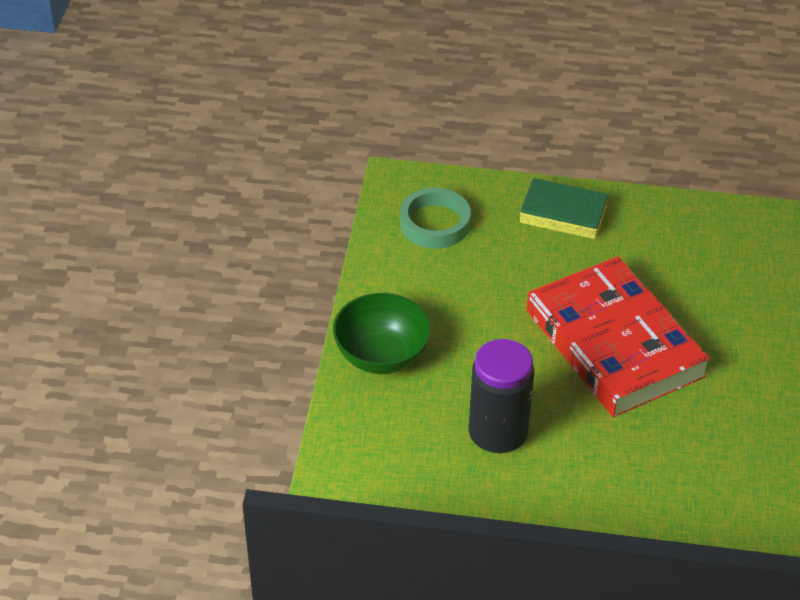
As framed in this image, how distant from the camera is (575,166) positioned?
3498mm

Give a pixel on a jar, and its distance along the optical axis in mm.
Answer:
(501, 396), 1833 mm

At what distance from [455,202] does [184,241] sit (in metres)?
1.25

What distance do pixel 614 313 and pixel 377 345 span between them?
30.6 cm

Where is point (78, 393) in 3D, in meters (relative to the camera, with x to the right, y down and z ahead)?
(-0.616, 0.179, 3.040)

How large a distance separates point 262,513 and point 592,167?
200.8 centimetres

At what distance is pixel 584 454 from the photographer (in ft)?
6.29

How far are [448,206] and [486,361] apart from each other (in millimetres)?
426

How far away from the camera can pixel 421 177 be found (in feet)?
7.40

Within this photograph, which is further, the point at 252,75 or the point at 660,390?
the point at 252,75

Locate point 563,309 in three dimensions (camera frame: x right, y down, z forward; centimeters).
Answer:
(21.0, 1.2, 203.3)

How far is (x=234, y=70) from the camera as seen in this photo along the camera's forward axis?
3.72 m

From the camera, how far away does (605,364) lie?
77.52 inches

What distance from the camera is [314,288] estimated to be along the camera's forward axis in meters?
3.24

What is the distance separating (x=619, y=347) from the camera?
1.99 metres

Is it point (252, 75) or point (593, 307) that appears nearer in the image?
point (593, 307)

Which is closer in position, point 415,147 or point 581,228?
point 581,228

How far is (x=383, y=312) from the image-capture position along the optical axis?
6.699 ft
